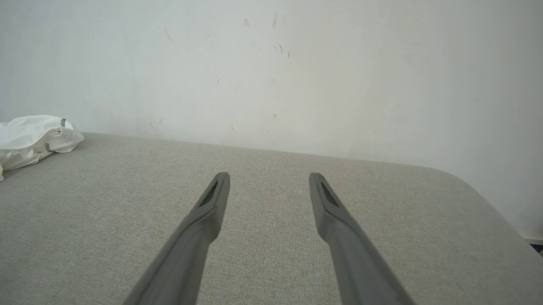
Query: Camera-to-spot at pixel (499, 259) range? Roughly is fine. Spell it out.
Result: twenty-five centimetres
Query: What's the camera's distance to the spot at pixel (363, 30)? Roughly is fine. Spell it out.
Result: forty-two centimetres
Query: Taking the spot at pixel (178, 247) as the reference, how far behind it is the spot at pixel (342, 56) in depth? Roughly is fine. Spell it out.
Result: thirty-eight centimetres
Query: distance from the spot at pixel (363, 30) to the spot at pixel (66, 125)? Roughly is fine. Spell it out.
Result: sixty-six centimetres
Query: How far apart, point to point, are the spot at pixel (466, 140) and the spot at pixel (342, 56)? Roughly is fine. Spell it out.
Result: thirty-seven centimetres
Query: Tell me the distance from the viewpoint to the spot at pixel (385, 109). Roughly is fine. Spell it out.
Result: forty-nine centimetres
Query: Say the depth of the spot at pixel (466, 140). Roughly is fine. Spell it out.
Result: forty-nine centimetres
